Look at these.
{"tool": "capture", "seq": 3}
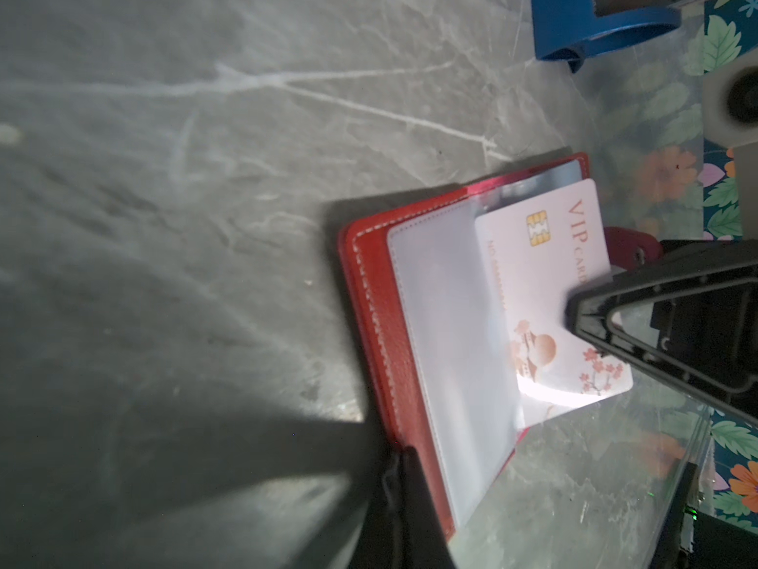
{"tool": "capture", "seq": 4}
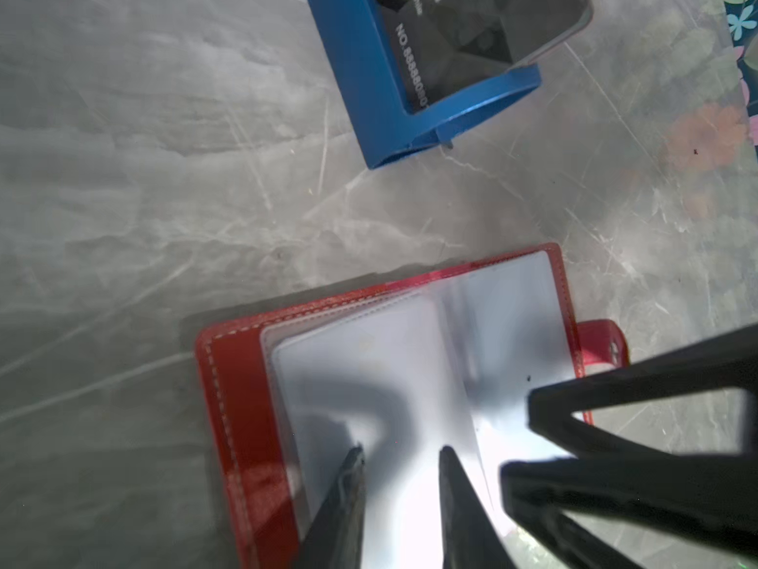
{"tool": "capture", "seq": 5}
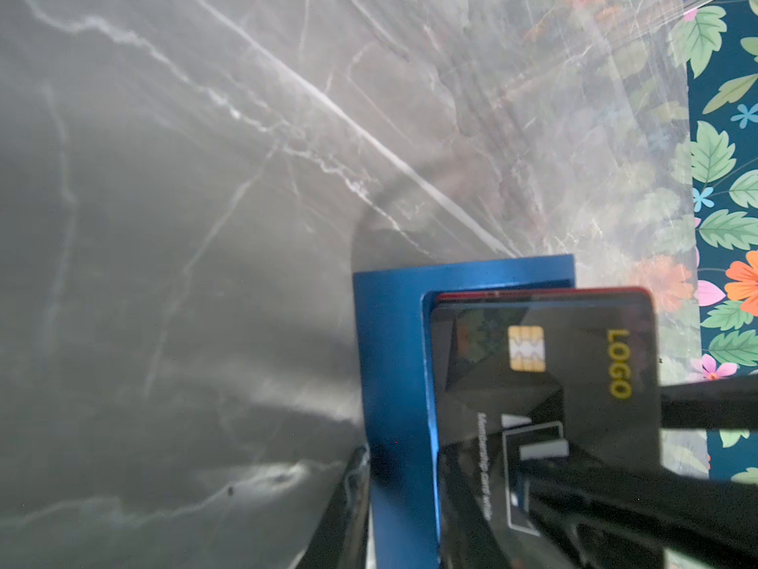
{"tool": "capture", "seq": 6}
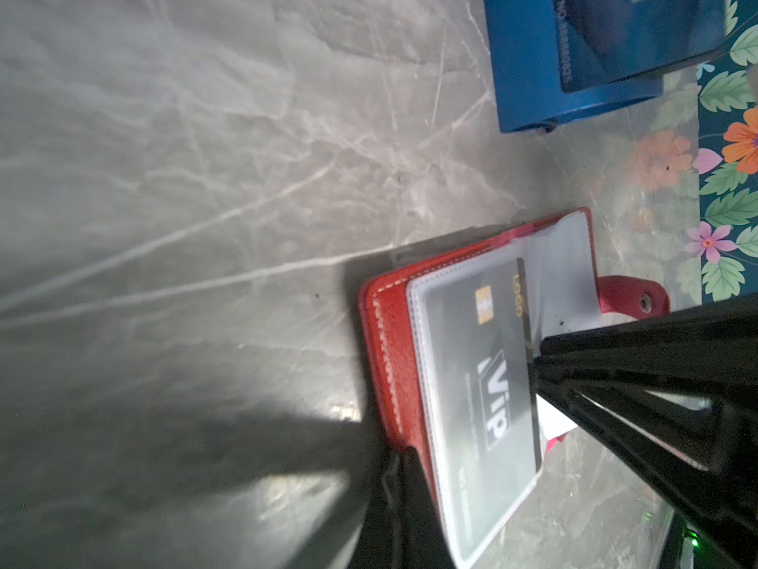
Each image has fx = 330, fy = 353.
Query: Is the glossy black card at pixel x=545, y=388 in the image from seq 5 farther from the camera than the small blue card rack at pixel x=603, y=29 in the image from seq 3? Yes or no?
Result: No
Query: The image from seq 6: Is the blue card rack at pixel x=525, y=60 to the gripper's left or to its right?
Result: Right
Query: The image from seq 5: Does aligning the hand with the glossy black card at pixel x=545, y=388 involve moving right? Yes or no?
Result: Yes
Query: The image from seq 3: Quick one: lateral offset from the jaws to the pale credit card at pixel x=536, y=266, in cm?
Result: 4.9cm to the right
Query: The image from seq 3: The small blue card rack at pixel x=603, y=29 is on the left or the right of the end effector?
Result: Right
